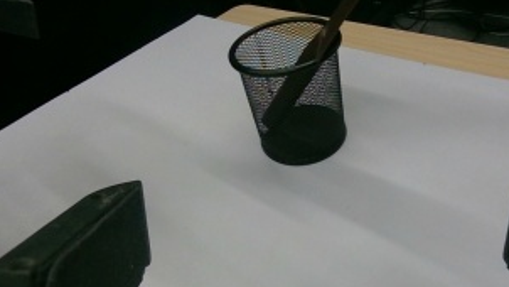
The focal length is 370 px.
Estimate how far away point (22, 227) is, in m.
0.335
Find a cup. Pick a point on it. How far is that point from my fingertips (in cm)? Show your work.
Where the fingertips would meet: pixel (321, 191), depth ≈ 11.2 cm
Cup: pixel (297, 93), depth ≈ 27.6 cm
Forward = object depth - fingertip depth = 27.6 - 11.2 = 16.4 cm
Right of the fingertips ≈ -0.5 cm
Down from the fingertips ≈ -6.4 cm
Straight-line distance = √(forward² + right² + down²) = √(16.4² + (-0.5)² + (-6.4)²) = 17.6 cm
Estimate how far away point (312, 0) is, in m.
1.601
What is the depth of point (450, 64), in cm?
43.0
